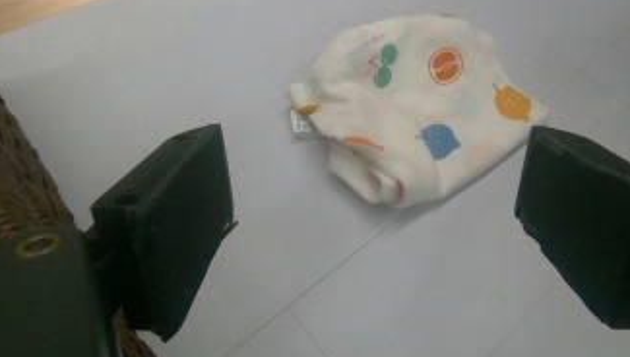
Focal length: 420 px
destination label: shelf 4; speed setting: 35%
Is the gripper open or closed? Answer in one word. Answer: Open
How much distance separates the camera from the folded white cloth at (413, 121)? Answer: around 28 cm
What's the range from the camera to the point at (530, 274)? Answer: around 24 cm
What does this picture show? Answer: A white cloth with colourful fruit prints lies on a pale floor between the dark jaws of a gripper.
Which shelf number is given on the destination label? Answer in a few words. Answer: Shelf 4
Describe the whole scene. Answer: A crumpled white cloth printed with colourful fruit rests on a light grey surface with thin seam lines. Two dark gripper jaws come in from the left and right sides of the view. Part of a brown woven object, like a basket, is visible at the left edge.
